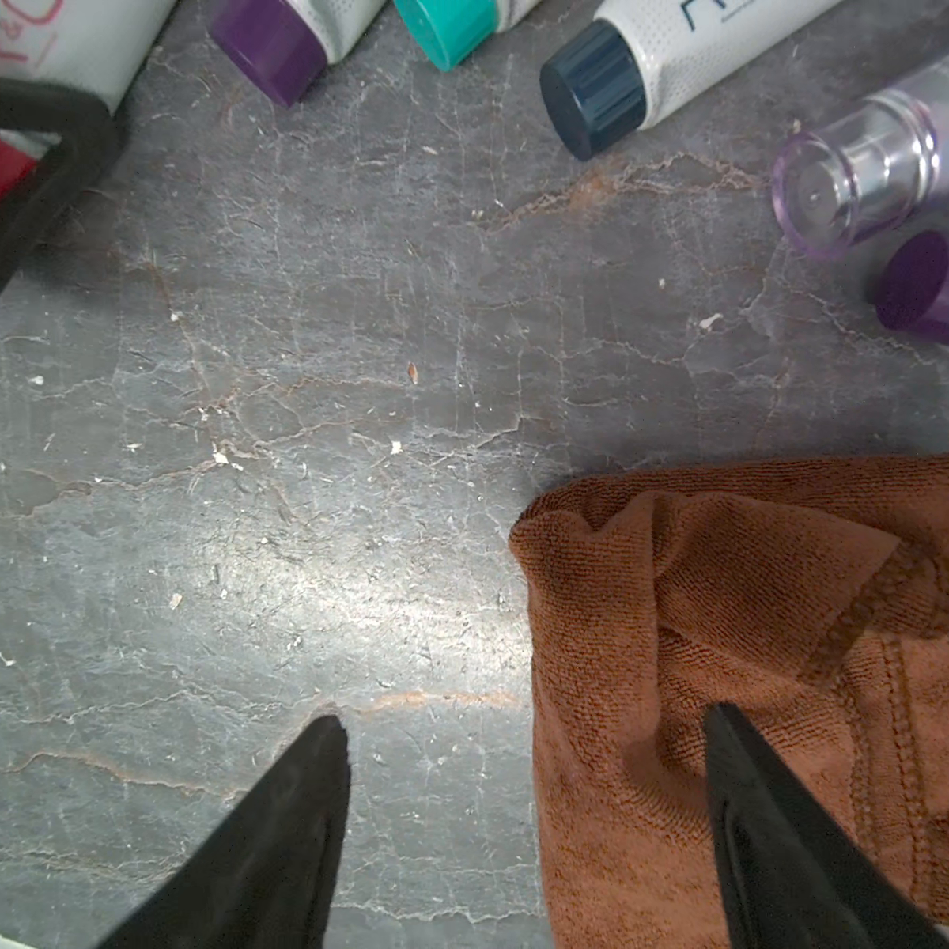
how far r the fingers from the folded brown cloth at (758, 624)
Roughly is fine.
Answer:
Distance is 0.08 m.
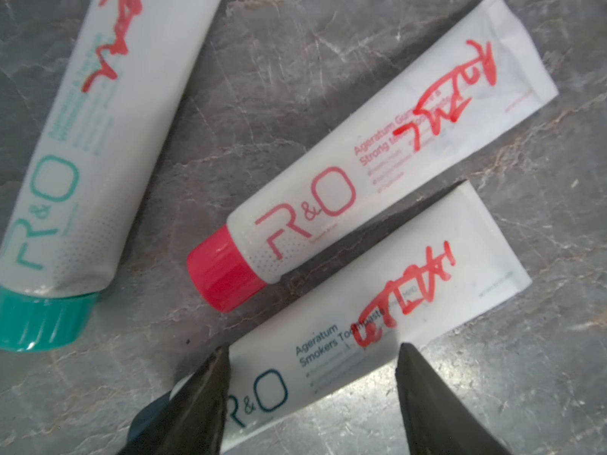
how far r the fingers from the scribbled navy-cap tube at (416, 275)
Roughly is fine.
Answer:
Distance is 0.05 m.
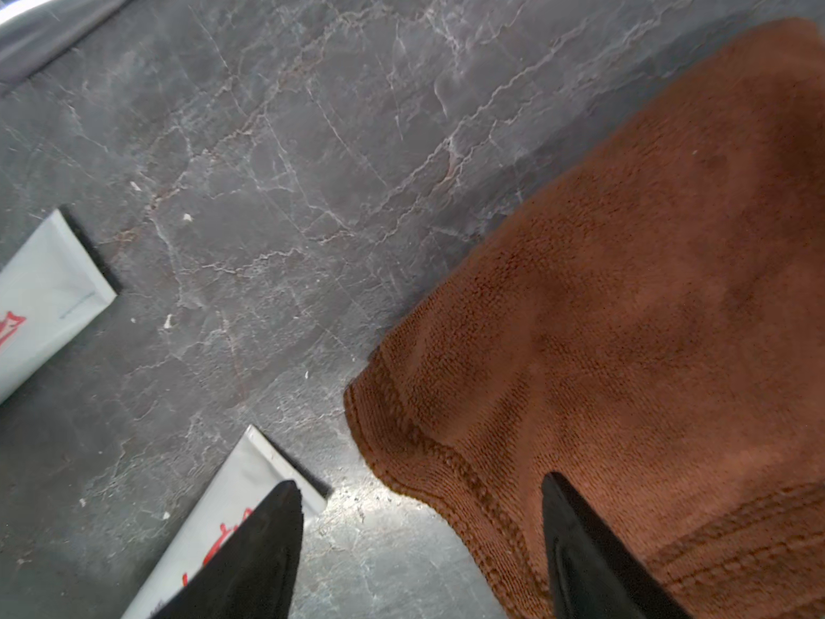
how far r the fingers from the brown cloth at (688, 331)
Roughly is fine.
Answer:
Distance is 0.10 m.
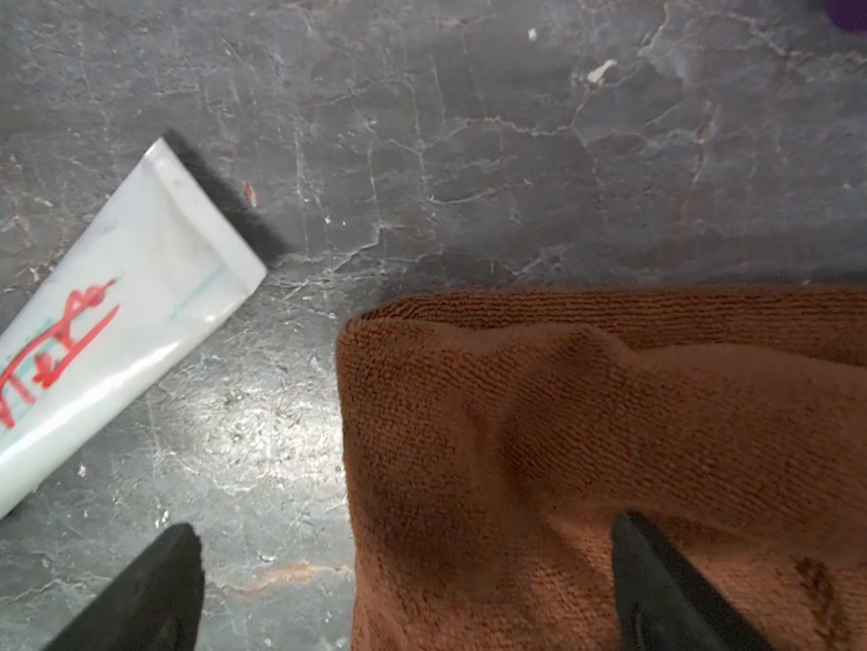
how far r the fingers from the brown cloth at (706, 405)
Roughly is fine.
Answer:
Distance is 0.07 m.
